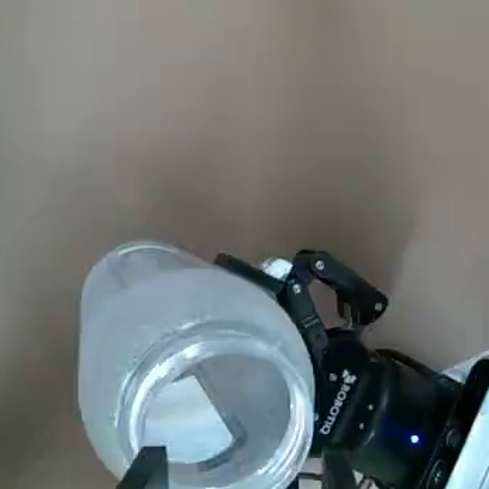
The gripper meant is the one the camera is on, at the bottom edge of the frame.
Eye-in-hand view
Would the gripper have to move left or right to meet the ice cube @ (192, 420)?
Left
How far forward, along the gripper's axis, is the ice cube @ (192, 420) from the tips of the jaws in cm?
About 2.9 cm
